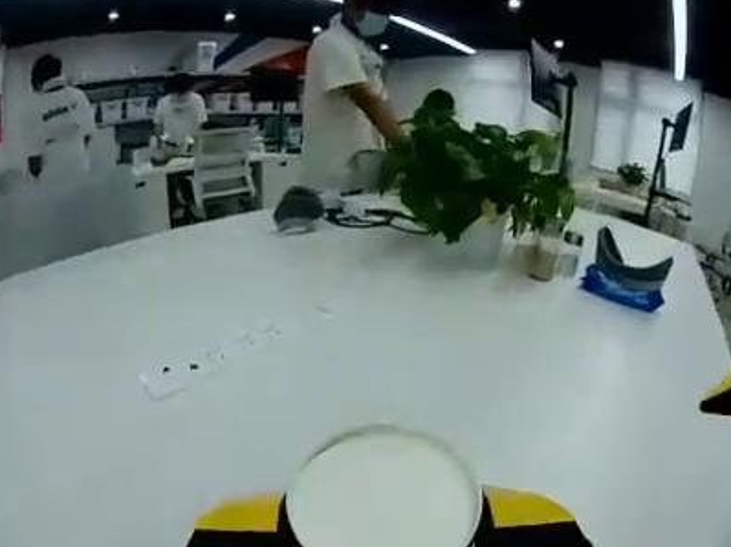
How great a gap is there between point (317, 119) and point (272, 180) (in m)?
1.72

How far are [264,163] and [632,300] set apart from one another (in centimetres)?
283.4

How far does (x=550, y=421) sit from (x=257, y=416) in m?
0.29

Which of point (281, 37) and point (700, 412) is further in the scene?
point (281, 37)

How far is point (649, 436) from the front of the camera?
11.99 inches

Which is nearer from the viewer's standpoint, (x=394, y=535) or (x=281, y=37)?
(x=394, y=535)

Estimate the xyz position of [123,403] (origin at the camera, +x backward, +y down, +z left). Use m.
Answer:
(-0.326, 0.127, 0.251)

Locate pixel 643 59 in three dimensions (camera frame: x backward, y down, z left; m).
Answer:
(-3.652, -3.061, -3.701)

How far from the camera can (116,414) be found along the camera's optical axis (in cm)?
31.1

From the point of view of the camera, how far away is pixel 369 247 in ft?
2.71

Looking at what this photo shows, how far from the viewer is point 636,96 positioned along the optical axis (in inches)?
153.93

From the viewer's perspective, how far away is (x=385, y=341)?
476 mm

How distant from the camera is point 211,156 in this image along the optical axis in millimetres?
2643

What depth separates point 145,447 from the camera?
0.28 meters

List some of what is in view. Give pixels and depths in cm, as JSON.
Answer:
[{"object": "potted plant", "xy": [471, 174], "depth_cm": 61.7}, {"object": "white table", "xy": [61, 423], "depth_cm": 28.1}]

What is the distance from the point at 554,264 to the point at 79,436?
2.603 ft

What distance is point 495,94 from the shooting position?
5.24 metres

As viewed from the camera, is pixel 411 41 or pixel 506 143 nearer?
pixel 506 143
